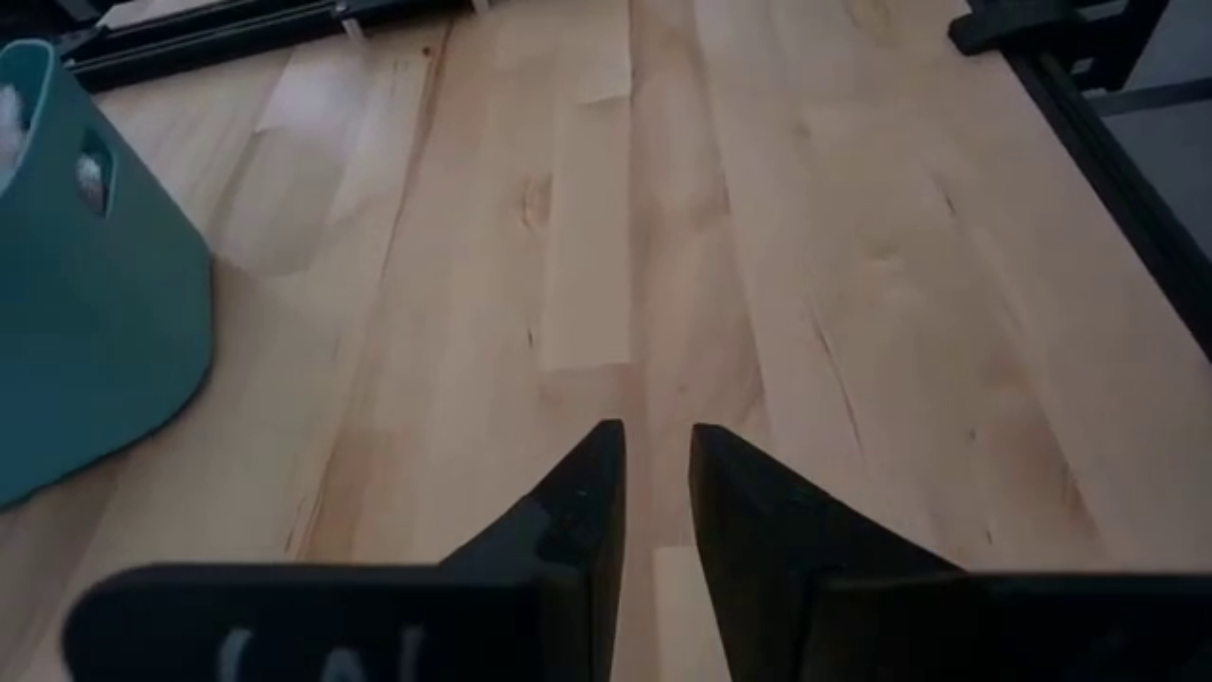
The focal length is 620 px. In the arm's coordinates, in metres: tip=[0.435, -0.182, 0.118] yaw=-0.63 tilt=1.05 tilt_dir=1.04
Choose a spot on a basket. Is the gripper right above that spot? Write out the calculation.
Basket: at (95, 324)
Where the gripper would land: (708, 628)
Error right in the image: about -0.235 m
Error up in the image: about 0.111 m
Image right, in the arm's axes = (cos(yaw), sin(yaw)) = (cos(-0.63), sin(-0.63)) = (0.808, -0.589)
Image up, in the arm's axes = (-sin(yaw), cos(yaw)) = (0.589, 0.808)
Move = error right * image right + error up * image up = -0.235 * (0.808, -0.589) + 0.111 * (0.589, 0.808) = (-0.125, 0.228) m
New position = tip + move = (0.435, -0.182) + (-0.125, 0.228) = (0.310, 0.046) m
Length of the move = sqrt((-0.125)^2 + 0.228^2) = 0.260 m
Lined up (within 0.02 m)? 0.260 >= 0.02, so no
